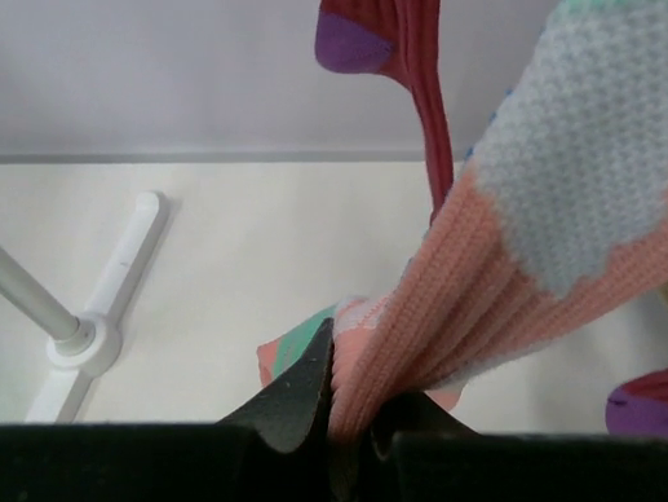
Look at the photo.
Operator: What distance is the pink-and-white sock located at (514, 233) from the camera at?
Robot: 66 mm or so.
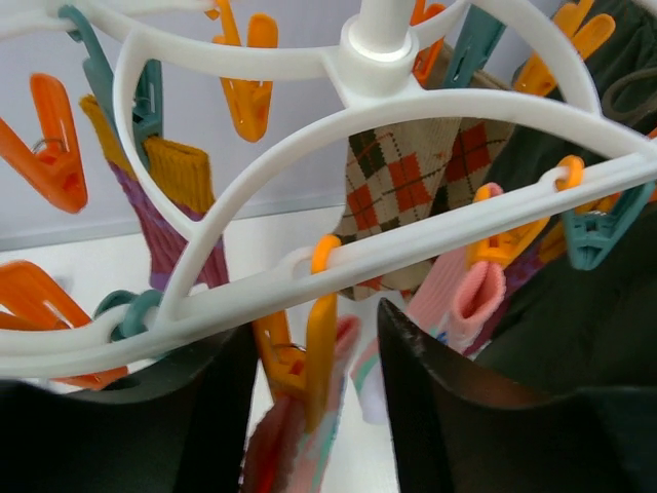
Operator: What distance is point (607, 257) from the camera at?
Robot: 259 mm or so.
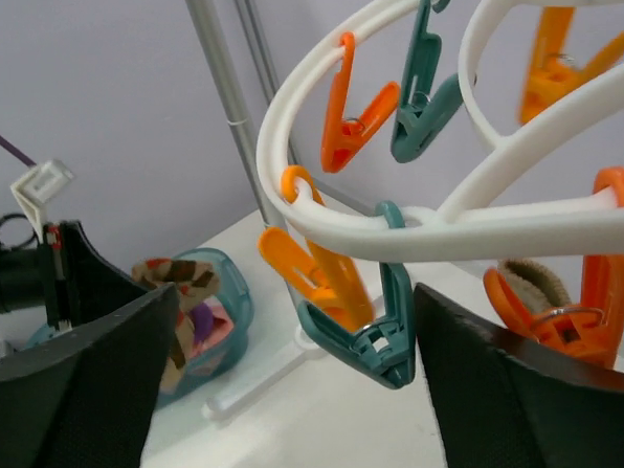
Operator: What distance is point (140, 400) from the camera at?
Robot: 113 mm or so.
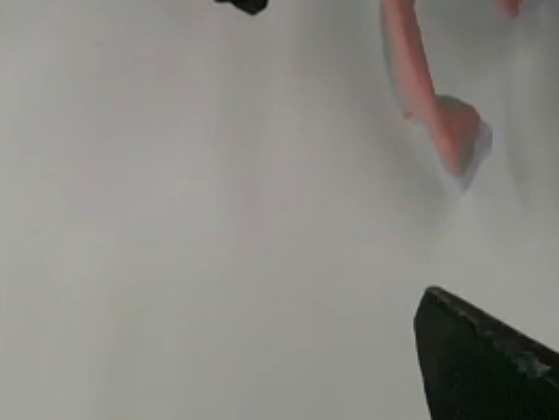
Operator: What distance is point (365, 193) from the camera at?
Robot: 491 mm or so.
